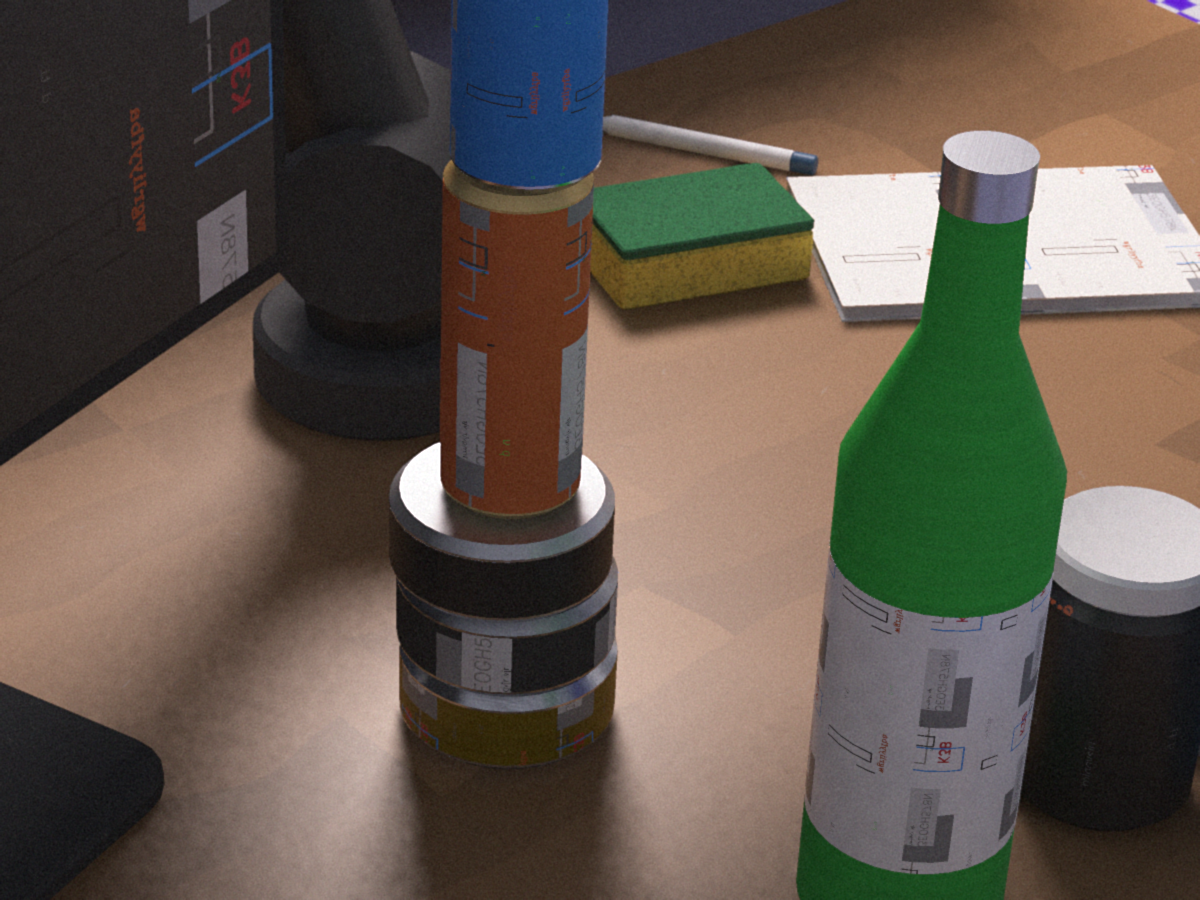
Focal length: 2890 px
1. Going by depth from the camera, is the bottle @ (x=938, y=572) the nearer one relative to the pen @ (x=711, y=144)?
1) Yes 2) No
1
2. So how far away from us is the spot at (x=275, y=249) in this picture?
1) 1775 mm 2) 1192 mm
2
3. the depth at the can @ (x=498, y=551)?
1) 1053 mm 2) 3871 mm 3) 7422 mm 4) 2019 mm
1
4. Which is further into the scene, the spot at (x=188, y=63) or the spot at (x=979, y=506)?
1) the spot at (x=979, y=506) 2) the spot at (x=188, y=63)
2
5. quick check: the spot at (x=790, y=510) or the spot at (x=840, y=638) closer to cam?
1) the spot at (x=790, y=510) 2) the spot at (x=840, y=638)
2
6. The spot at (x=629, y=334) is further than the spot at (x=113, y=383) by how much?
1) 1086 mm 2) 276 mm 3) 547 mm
2
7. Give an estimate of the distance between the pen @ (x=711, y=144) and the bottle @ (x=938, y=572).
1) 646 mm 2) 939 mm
1
